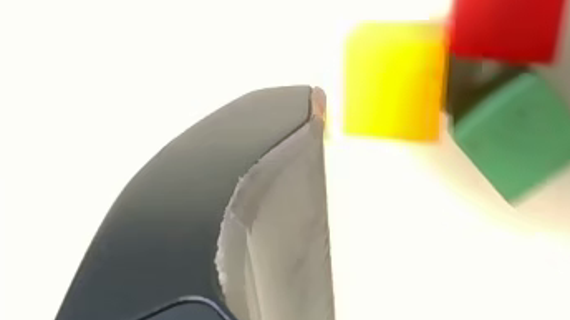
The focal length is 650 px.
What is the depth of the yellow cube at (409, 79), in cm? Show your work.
Real size ≈ 4.1 cm
Edges: (343, 78), (447, 81)
Apparent size = √((447 − 343)² + (81 − 78)²) = 104 px
Depth = focal length × real size ÷ apparent size = 650 × 4.1 ÷ 104 = 25.6 cm
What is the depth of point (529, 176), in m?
0.257
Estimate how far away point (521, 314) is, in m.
0.328
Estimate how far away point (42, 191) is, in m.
0.355
